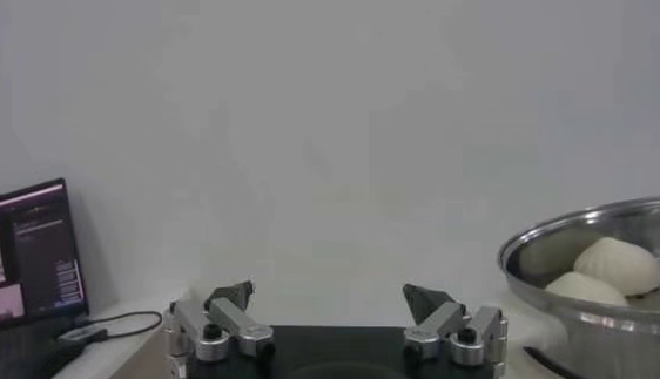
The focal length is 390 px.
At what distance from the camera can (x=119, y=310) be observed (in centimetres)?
67.0

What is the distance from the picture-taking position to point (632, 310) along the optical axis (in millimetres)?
266

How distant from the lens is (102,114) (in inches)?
27.89

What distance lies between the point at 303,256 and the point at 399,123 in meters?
0.286

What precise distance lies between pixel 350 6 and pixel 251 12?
174mm

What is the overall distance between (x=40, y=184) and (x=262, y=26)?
20.22 inches

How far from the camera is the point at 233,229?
69.8 cm

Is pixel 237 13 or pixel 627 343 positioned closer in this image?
pixel 627 343

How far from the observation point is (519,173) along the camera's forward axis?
2.145ft

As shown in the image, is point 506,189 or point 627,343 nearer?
point 627,343

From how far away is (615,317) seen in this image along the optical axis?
27.4 centimetres

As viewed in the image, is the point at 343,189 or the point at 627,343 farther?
the point at 343,189

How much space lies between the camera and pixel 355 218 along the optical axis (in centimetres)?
68.0

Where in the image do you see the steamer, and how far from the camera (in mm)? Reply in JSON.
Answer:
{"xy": [606, 312], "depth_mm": 278}

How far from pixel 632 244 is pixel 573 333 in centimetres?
24.4

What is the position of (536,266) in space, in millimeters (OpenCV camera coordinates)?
(246, 93, 468)

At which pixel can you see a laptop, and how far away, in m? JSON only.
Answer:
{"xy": [7, 254], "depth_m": 0.709}

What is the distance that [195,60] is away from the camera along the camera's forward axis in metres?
0.690

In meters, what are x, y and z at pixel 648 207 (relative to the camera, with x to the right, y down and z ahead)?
(0.378, 0.021, 0.470)
